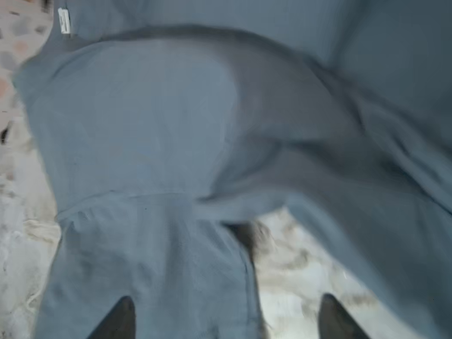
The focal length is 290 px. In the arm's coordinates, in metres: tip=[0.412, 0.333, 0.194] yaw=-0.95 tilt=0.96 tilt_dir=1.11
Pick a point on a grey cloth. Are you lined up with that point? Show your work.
Grey cloth: pixel (373, 60)
Where the gripper would land if it went straight down: (332, 280)
Offset right in the picture ≈ 0.049 m
Offset up in the picture ≈ 0.138 m
Picture right, in the arm's axes = (cos(yaw), sin(yaw)) = (cos(-0.95), sin(-0.95)) = (0.582, -0.813)
Picture up, in the arm's axes = (-sin(yaw), cos(yaw)) = (0.813, 0.582)
Move = offset right * picture right + offset up * picture up = 0.049 * (0.582, -0.813) + 0.138 * (0.813, 0.582) = (0.141, 0.040) m
Target = tip + move = (0.412, 0.333) + (0.141, 0.040) = (0.553, 0.373) m
Distance to move = sqrt(0.141^2 + 0.040^2) = 0.147 m
Lined up (within 0.02 m)? 0.147 >= 0.02, so no
